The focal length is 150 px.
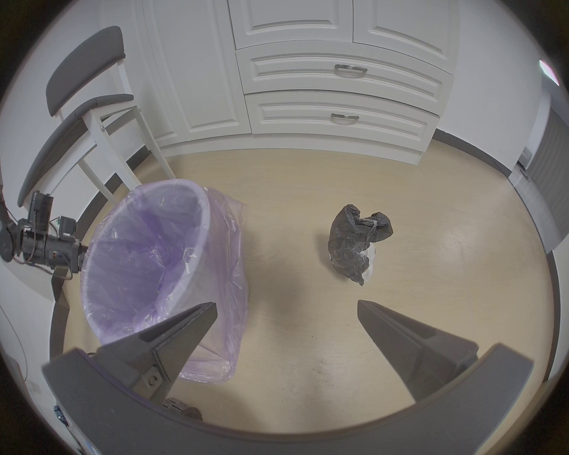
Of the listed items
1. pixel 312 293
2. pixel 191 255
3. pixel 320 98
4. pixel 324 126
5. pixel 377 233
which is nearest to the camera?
pixel 191 255

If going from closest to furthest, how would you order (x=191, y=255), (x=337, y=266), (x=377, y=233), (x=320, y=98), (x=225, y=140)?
(x=191, y=255) < (x=377, y=233) < (x=337, y=266) < (x=320, y=98) < (x=225, y=140)

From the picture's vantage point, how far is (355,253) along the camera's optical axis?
0.799 ft

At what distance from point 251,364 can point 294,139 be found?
2.587 feet

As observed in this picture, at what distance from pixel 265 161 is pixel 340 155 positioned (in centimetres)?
33.4

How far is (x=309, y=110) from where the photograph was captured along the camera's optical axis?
509 millimetres

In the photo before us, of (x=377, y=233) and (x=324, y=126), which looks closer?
(x=377, y=233)

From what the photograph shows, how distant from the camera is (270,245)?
398 millimetres

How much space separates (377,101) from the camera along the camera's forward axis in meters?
0.406

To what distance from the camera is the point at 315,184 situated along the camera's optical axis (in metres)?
0.519

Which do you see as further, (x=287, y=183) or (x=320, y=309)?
(x=287, y=183)

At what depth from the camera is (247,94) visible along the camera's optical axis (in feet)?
1.589

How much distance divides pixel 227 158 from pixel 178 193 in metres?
0.594

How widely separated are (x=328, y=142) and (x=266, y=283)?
62.3 cm

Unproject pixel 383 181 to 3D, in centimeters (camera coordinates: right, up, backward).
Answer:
(37.5, 17.5, -51.1)

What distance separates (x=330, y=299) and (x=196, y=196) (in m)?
0.313

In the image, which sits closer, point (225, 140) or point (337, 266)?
point (337, 266)

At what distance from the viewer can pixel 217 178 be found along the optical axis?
594 millimetres

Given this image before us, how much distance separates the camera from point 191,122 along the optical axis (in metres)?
0.604

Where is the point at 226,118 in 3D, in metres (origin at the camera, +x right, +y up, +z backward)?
(-0.264, 0.497, -0.582)

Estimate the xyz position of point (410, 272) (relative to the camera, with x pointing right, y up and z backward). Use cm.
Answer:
(31.8, -11.4, -31.4)

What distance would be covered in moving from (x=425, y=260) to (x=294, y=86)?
70.5 centimetres

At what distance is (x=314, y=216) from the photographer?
0.441 meters
